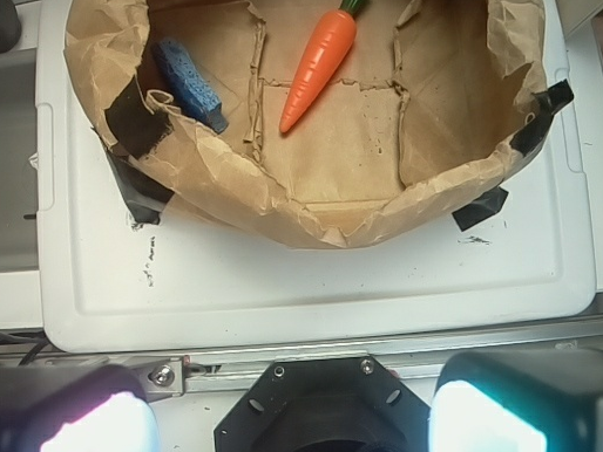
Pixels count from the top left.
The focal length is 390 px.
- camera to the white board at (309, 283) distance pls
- 26.9 centimetres
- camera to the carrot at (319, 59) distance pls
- 27.6 centimetres
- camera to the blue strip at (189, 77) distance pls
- 25.9 centimetres
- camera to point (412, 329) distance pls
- 26.7 centimetres
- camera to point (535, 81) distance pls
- 18.3 centimetres
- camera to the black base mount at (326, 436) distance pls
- 18.3 centimetres
